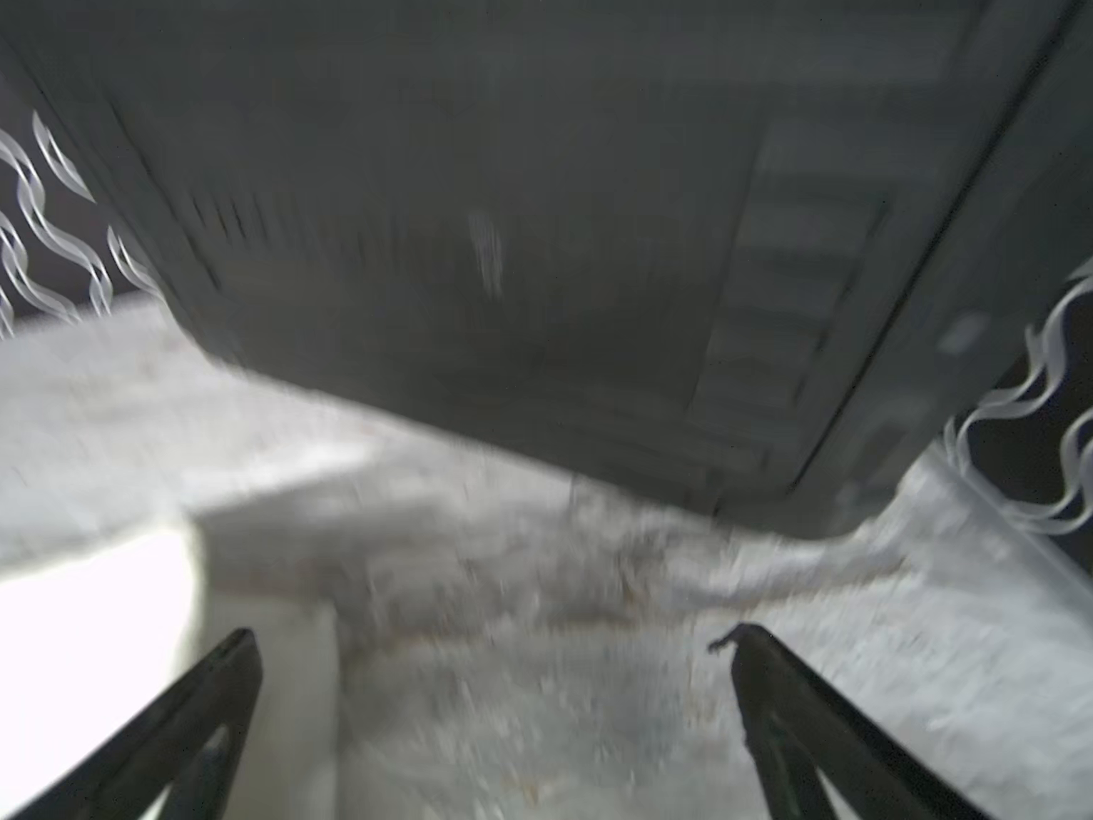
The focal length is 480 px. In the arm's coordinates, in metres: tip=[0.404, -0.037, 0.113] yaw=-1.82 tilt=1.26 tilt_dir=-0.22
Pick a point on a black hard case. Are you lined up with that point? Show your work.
Black hard case: pixel (505, 223)
Spot straight below the gripper: (533, 767)
Offset right in the picture ~ 0.002 m
Offset up in the picture ~ 0.111 m
Picture right, in the arm's axes = (cos(yaw), sin(yaw)) = (cos(-1.82), sin(-1.82)) = (-0.247, -0.969)
Picture up, in the arm's axes = (-sin(yaw), cos(yaw)) = (0.969, -0.247)
Move = offset right * picture right + offset up * picture up = 0.002 * (-0.247, -0.969) + 0.111 * (0.969, -0.247) = (0.107, -0.029) m
Target = tip + move = (0.404, -0.037) + (0.107, -0.029) = (0.511, -0.066) m
Distance to move = sqrt(0.107**2 + (-0.029)**2) = 0.111 m
Lined up (within 0.02 m)? 0.111 >= 0.02, so no
